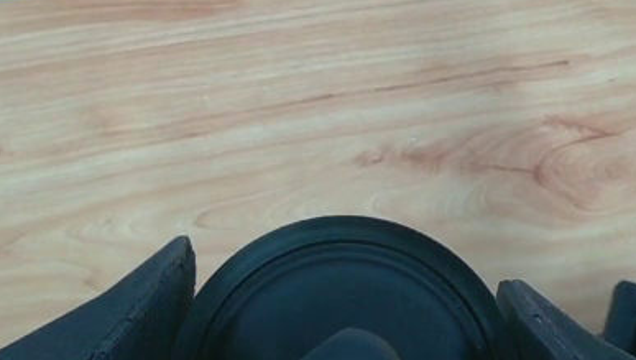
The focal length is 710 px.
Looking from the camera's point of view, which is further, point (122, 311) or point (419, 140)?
point (419, 140)

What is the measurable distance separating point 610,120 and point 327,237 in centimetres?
27.4

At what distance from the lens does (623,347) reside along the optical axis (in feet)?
0.781

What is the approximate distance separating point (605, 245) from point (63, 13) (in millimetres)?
310

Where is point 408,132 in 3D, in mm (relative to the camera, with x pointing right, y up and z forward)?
(46, 24, 358)

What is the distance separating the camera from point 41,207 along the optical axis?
0.360 meters

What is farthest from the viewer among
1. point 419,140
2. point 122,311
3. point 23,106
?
point 23,106

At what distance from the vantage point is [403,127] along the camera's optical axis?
1.179 feet

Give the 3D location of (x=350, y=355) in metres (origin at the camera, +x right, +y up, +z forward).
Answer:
(0.005, -0.025, 0.101)

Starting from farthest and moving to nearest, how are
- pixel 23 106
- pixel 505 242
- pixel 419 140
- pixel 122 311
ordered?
pixel 23 106 > pixel 419 140 > pixel 505 242 > pixel 122 311

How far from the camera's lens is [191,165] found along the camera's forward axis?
14.23 inches

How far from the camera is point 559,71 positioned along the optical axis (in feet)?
1.192

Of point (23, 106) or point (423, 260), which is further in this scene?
point (23, 106)

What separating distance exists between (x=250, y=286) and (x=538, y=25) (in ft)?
0.987

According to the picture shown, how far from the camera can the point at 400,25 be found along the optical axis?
0.381 m

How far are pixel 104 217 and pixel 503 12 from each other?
0.233 meters

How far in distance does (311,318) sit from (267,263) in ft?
0.041

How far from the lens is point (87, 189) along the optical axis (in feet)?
1.186

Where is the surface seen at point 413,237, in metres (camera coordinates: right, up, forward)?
(0.017, -0.010, 0.124)

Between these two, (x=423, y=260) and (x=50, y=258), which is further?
(x=50, y=258)

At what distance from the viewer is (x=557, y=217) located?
1.102ft

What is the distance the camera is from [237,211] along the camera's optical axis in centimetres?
35.1

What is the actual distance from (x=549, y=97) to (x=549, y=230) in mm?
72
